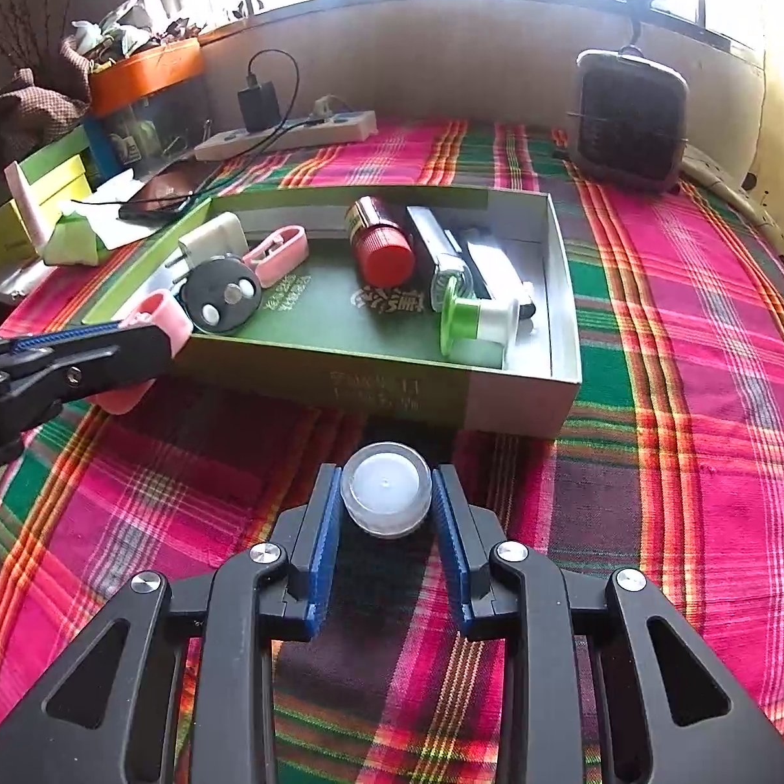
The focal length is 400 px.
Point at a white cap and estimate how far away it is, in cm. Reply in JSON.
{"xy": [385, 497], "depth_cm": 11.4}
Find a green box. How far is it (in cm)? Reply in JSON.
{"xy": [399, 388], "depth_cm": 14.1}
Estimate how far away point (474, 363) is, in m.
0.173
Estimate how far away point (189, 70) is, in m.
0.470
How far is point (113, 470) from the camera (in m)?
0.154
